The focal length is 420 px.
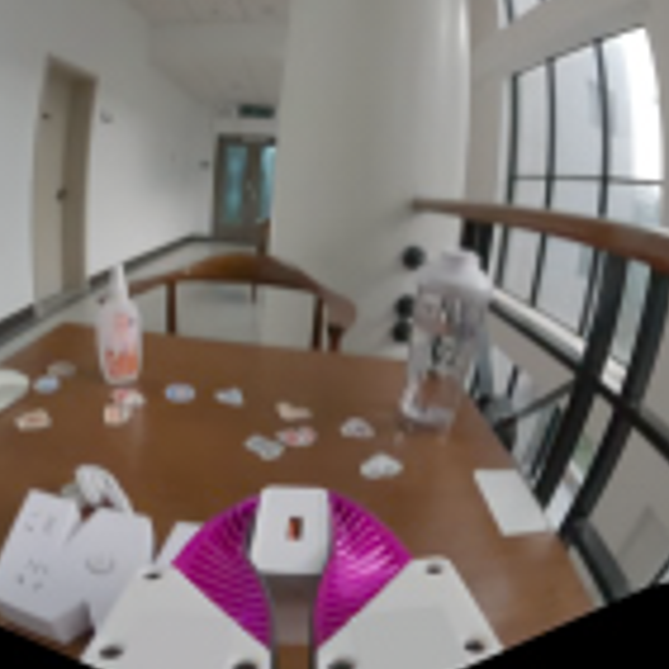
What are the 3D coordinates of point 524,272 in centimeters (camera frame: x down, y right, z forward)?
(-84.3, 268.3, 534.8)

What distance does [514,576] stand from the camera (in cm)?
27.1

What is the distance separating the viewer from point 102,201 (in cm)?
353.4

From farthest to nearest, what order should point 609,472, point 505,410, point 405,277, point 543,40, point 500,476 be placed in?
point 543,40, point 405,277, point 505,410, point 609,472, point 500,476

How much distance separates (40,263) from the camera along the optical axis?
2.816 meters

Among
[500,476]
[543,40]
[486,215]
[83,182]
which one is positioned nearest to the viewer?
[500,476]

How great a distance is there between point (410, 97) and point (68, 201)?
3214mm

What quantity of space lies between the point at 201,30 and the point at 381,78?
3.984 meters

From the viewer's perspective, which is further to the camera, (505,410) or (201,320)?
(201,320)

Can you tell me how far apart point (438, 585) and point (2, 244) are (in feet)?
10.184

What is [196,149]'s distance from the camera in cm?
646.2

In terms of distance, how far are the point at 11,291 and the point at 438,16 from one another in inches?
122.23

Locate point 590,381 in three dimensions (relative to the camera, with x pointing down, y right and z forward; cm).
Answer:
(6.7, 37.2, 50.9)

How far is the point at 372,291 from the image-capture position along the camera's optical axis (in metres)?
1.550

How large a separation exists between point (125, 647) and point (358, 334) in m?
1.550

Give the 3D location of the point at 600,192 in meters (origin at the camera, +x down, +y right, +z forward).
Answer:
(-1.593, 3.132, 3.822)

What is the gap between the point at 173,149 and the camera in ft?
17.523

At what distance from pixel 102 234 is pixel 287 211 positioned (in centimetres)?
304.1

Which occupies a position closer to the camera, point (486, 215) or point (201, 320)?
point (486, 215)

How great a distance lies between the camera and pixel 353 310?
3.238 feet

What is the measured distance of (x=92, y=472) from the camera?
0.279m

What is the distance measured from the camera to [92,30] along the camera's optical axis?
2457mm

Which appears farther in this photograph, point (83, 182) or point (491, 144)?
point (491, 144)
